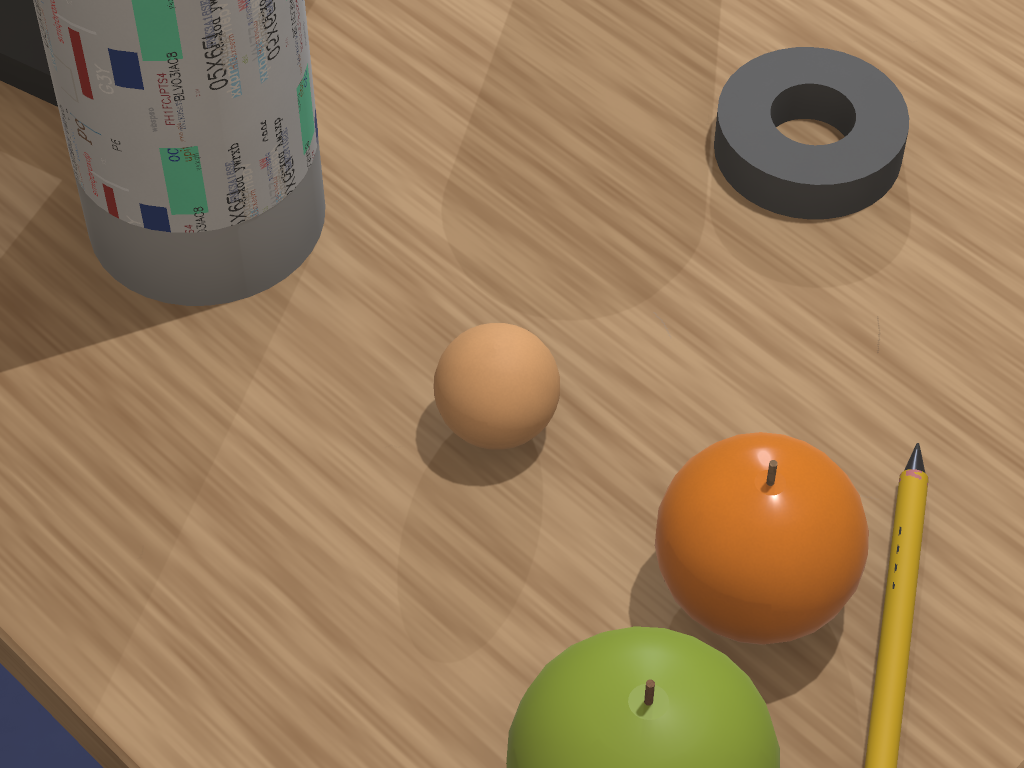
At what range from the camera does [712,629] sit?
2.243ft

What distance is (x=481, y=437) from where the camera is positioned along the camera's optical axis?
72.9 centimetres

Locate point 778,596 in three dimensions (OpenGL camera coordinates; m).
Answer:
(0.080, -0.064, -0.663)

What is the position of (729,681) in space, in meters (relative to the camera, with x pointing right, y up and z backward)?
(0.062, -0.084, -0.622)

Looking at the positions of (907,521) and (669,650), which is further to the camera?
(907,521)

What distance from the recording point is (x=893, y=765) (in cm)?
67.0

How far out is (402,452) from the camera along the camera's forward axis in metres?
0.751

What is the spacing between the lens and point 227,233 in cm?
76.2

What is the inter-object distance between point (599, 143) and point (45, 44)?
0.725ft

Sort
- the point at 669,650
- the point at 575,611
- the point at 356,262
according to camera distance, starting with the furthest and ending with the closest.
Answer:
the point at 356,262, the point at 575,611, the point at 669,650

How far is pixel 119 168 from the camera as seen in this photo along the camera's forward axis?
73.8 cm

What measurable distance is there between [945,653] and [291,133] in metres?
0.279

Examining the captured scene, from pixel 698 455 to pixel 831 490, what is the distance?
44mm

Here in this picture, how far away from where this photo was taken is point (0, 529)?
732mm

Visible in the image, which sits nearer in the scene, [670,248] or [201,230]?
[201,230]

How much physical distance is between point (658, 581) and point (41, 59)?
12.63 inches

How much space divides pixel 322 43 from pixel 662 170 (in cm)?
14.9

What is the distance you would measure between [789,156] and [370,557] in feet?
0.725

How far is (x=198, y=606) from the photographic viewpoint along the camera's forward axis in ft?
2.342

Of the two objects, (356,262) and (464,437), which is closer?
(464,437)

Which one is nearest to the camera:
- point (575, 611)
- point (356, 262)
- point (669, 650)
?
point (669, 650)

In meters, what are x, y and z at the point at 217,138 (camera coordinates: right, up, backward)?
(-0.097, 0.081, -0.725)

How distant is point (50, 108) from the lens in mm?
850
